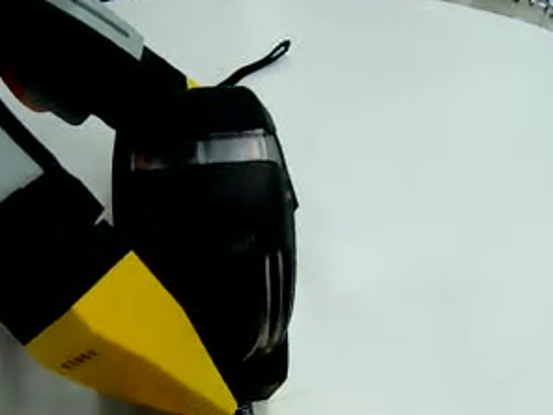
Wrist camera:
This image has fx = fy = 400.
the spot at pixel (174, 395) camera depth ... 76 mm.
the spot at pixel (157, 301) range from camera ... 74 mm.
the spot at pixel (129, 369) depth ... 68 mm.
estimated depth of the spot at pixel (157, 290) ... 75 mm.
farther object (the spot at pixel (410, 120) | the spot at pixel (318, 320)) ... The spot at pixel (410, 120).
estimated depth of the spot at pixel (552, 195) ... 220 mm.
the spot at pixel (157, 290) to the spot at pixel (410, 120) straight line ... 221 mm.
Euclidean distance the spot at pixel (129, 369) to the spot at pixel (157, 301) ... 15 mm.
